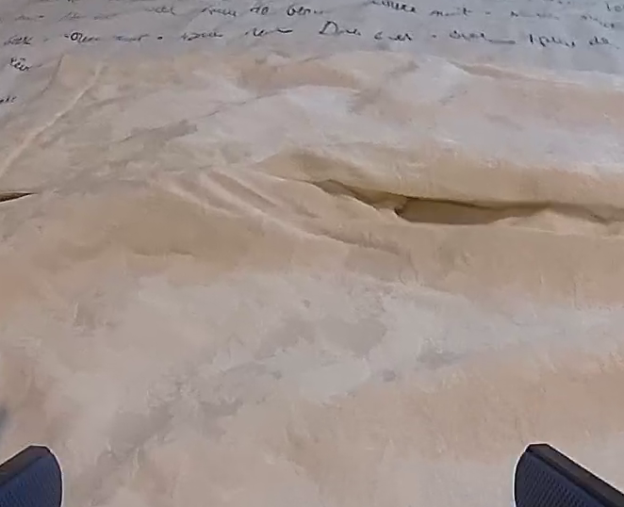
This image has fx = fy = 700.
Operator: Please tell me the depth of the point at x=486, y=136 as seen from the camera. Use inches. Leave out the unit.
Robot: 14.5
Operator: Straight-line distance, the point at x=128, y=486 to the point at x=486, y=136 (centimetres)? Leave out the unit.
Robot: 26.3
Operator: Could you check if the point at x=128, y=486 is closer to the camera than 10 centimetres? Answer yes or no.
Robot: no
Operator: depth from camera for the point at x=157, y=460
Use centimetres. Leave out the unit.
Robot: 20.6
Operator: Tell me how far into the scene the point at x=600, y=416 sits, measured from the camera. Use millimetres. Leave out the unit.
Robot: 202
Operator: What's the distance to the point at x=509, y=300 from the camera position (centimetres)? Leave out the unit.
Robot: 23.9
